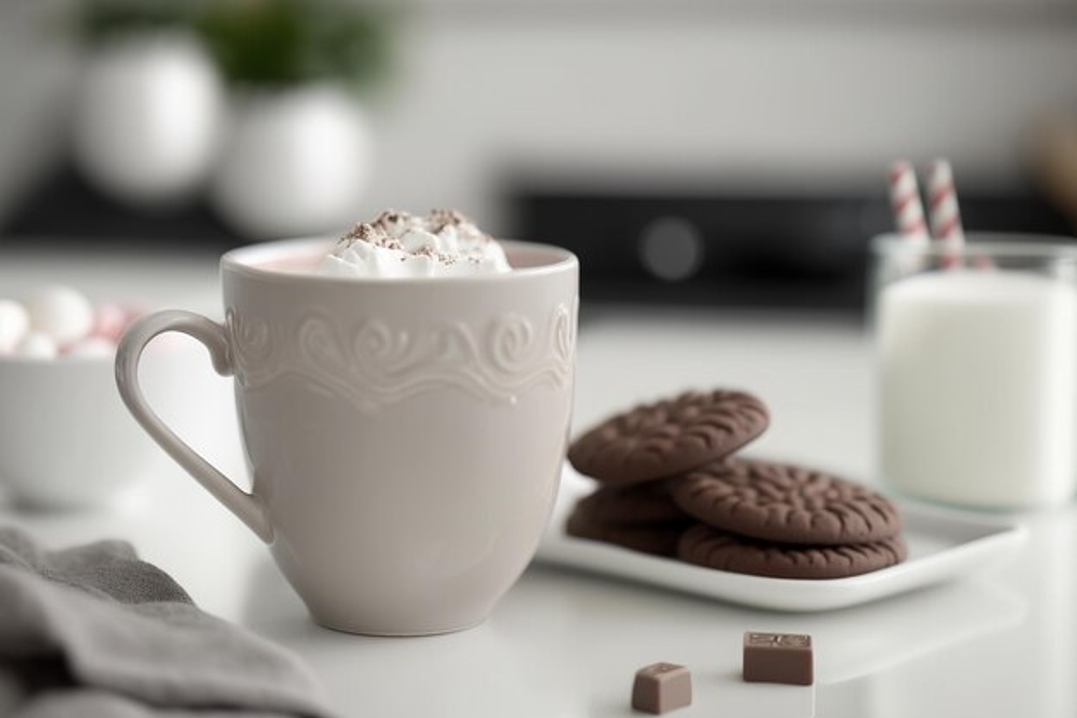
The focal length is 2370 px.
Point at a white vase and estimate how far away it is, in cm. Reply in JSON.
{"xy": [148, 117], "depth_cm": 176.1}
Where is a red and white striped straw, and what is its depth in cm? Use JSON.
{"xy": [945, 209], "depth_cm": 79.1}
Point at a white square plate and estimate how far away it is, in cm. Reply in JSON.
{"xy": [921, 569], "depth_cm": 64.3}
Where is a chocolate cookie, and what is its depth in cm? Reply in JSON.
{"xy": [785, 555], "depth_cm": 63.5}
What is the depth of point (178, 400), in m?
0.736
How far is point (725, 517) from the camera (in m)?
0.636
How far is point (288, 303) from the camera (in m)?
0.598
